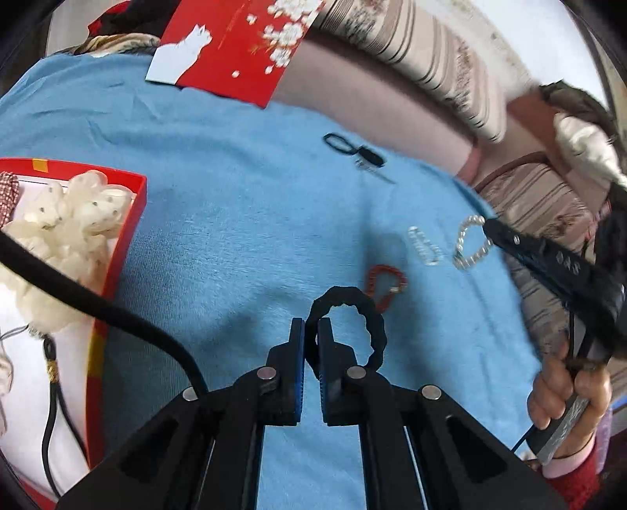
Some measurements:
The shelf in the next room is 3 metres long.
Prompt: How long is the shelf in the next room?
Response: The shelf in the next room is 3 metres long.

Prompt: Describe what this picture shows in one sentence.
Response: A black gripper is over a blue cloth scattered with small accessories, with a red-edged box on the left and a person's hand holding another black device on the right.

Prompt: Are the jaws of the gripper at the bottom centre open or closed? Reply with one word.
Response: Closed

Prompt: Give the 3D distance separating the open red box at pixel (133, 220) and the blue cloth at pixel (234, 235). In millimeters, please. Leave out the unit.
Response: 86

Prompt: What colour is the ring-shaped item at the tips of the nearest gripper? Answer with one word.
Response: Black

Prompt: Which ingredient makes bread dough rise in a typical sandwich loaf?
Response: Yeast

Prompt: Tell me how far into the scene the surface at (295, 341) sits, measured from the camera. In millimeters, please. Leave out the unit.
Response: 98

